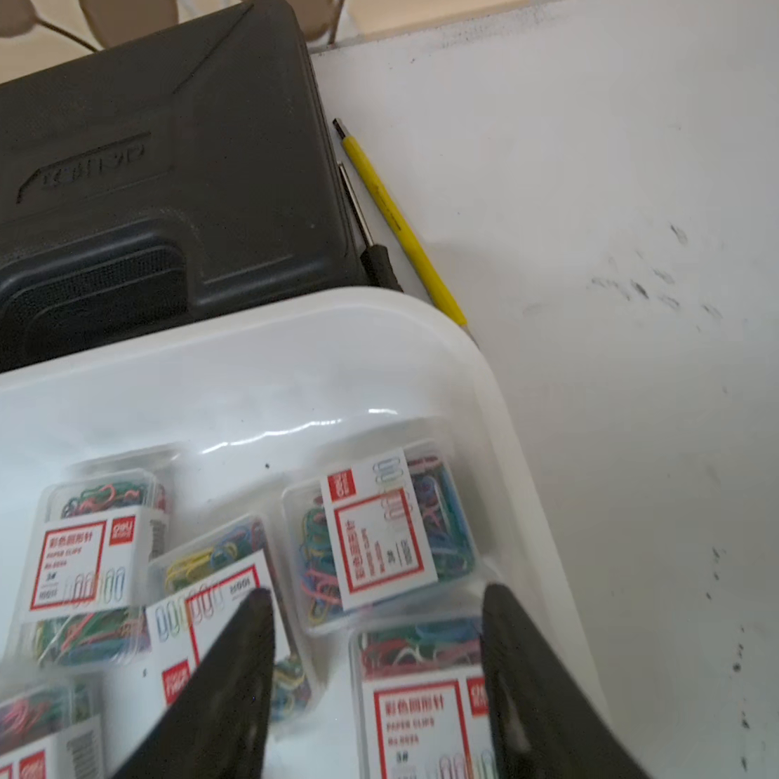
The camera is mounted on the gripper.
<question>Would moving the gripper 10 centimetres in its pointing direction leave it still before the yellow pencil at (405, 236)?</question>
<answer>yes</answer>
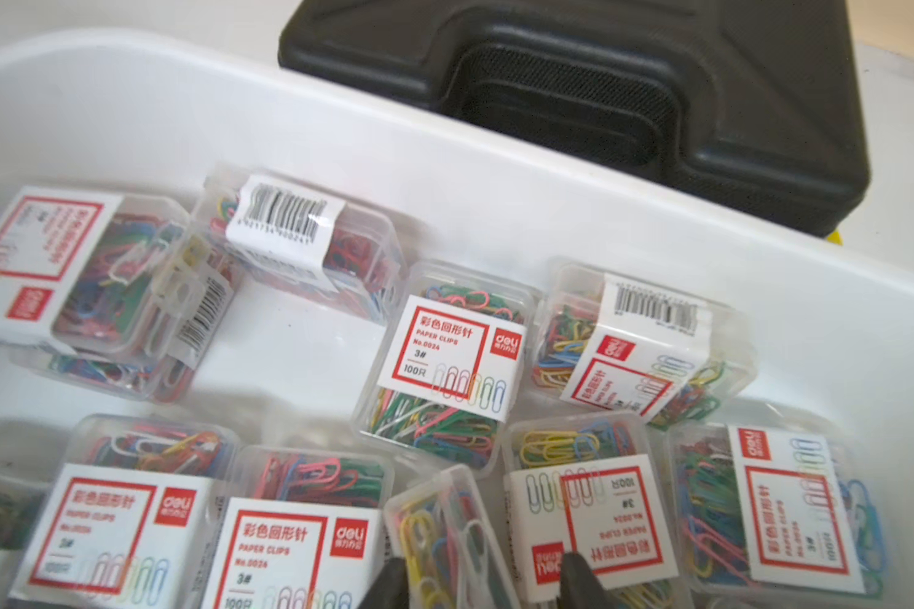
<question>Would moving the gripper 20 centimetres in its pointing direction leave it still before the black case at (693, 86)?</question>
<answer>no</answer>
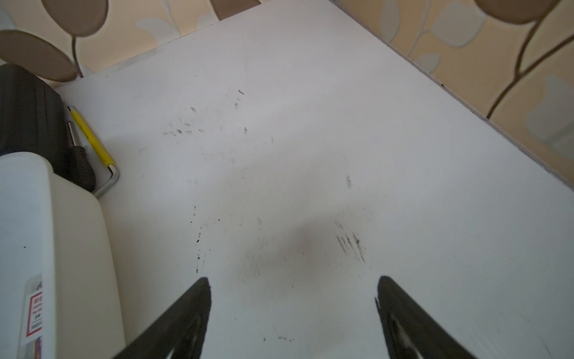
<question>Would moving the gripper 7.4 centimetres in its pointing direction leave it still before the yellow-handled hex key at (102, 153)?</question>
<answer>yes</answer>
